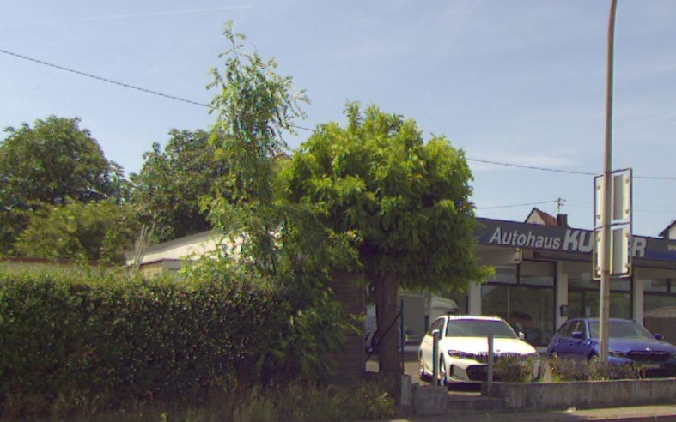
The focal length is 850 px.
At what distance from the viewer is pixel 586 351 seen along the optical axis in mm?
17817

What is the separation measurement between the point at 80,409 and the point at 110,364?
625mm

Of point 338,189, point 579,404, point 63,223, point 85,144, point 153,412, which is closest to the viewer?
point 153,412

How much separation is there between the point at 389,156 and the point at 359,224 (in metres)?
0.99

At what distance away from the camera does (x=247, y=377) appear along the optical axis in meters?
11.2

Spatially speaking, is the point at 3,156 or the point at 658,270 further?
the point at 3,156

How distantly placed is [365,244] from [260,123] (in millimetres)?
2644

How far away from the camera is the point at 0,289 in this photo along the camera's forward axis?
964 cm

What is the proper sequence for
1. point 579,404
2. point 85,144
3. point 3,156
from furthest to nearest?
point 85,144 > point 3,156 > point 579,404

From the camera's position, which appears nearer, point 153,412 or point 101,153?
point 153,412

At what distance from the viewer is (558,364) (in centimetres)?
1415

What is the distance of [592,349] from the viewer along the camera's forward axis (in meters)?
14.8

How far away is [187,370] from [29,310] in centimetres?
207

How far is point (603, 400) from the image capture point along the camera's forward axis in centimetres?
1382

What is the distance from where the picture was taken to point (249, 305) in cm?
1097

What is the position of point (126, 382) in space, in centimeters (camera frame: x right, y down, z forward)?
(-265, 206, 1037)

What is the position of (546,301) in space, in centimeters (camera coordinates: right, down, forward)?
(744, 312, 3011)

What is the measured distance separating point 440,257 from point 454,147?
5.50 ft

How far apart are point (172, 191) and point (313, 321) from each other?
3415 cm

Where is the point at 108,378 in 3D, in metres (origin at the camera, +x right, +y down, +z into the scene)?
(-2.85, 2.00, 10.30)

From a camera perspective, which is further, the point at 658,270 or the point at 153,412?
the point at 658,270

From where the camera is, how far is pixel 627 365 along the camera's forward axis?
14.8 m

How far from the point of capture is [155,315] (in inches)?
407
